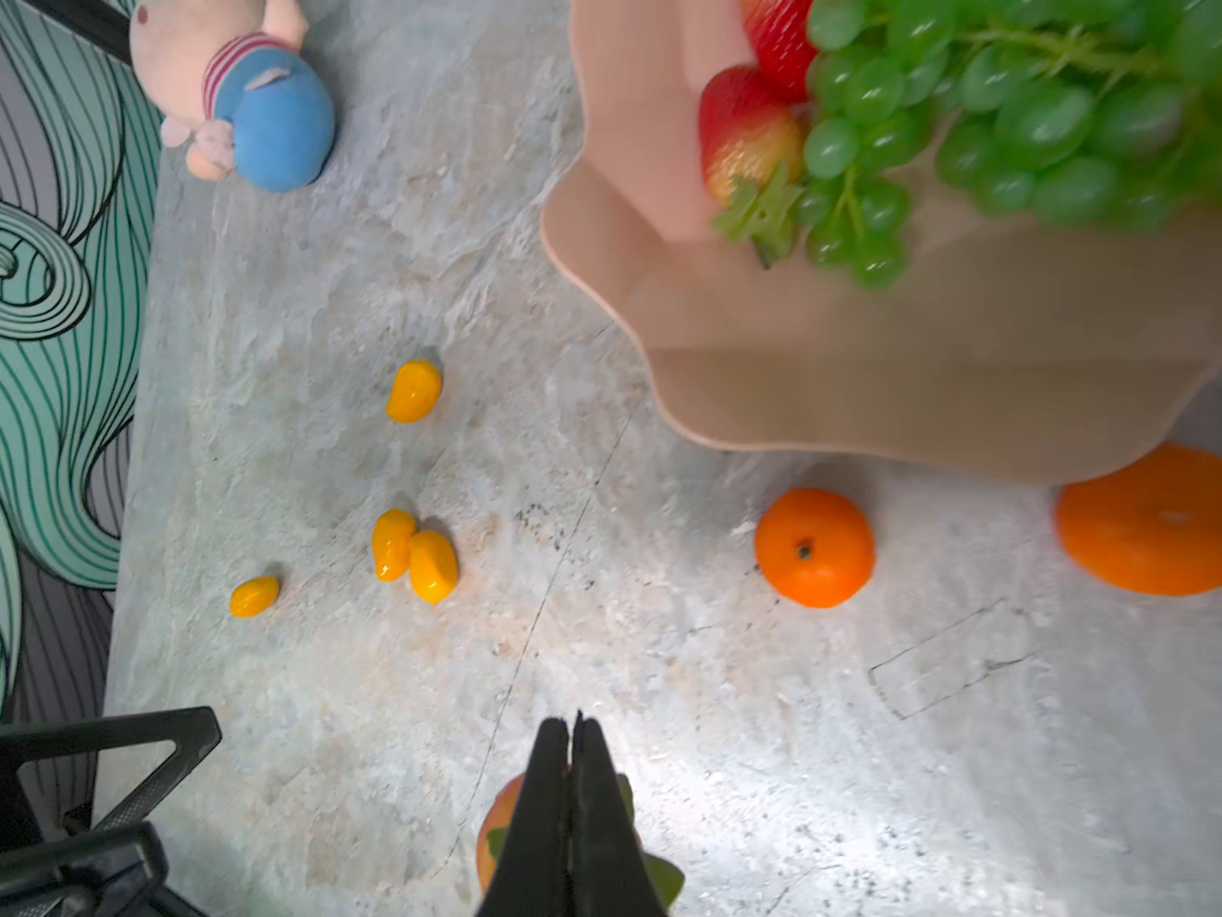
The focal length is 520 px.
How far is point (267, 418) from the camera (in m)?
0.40
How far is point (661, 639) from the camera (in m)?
0.24
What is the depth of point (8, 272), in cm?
47.2
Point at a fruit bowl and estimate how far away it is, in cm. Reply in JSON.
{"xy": [1042, 341], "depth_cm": 16.2}
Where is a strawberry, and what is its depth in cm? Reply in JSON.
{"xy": [752, 138], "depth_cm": 20.0}
